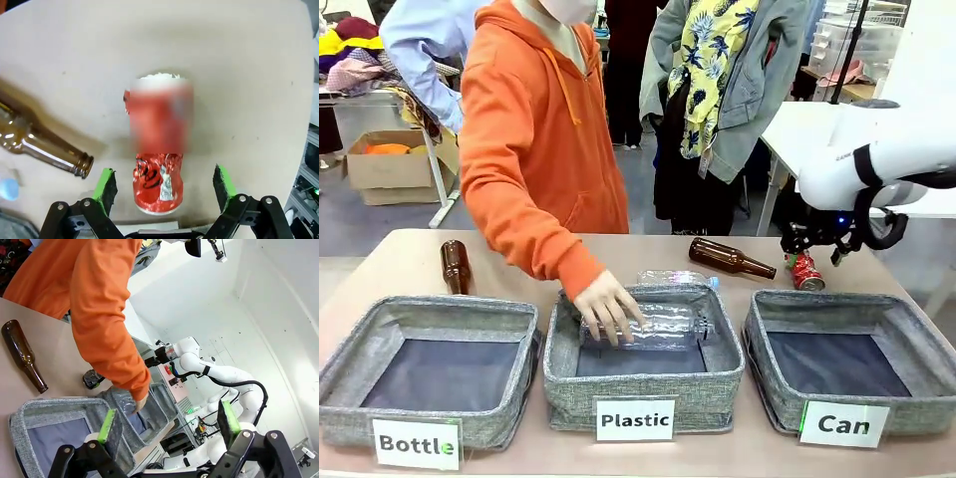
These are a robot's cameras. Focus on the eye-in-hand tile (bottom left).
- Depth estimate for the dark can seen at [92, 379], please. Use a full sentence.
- From the viewpoint of this photo, the dark can seen at [92, 379] is 2 ft away.
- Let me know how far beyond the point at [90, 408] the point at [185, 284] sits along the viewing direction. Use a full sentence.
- The depth gap between the point at [90, 408] and the farther point at [185, 284] is 7 ft.
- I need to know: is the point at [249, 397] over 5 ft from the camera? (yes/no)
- no
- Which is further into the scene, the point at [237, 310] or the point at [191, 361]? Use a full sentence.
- Between the point at [237, 310] and the point at [191, 361], the greater distance from the camera belongs to the point at [237, 310].
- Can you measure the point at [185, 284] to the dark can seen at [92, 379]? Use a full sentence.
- distance from the point at [185, 284] to the dark can seen at [92, 379] is roughly 8 ft
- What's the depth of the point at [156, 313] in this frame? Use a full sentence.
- The picture puts the point at [156, 313] at a depth of 10 ft.
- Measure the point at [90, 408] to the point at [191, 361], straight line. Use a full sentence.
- The distance of the point at [90, 408] from the point at [191, 361] is about 2 ft.
